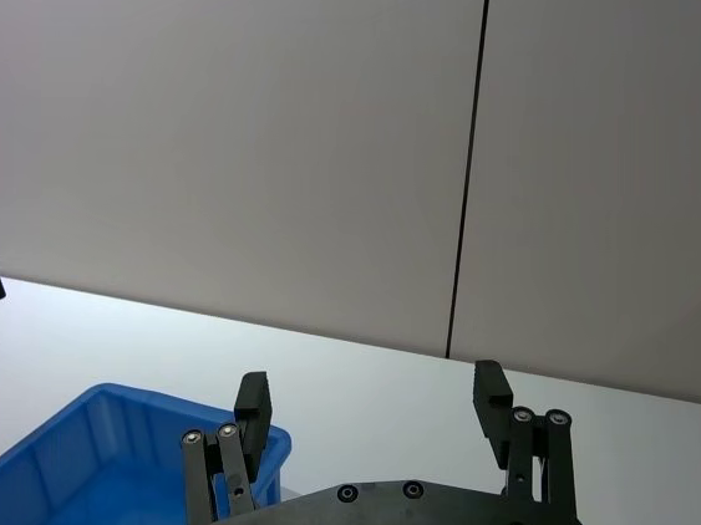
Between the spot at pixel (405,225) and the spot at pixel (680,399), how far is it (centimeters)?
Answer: 33.7 cm
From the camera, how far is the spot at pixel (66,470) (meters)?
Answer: 0.376 m
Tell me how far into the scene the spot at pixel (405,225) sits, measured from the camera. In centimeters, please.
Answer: 52.9 cm
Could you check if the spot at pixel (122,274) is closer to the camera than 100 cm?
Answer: yes
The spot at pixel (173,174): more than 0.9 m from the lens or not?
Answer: no
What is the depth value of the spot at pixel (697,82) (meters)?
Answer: 0.397 m
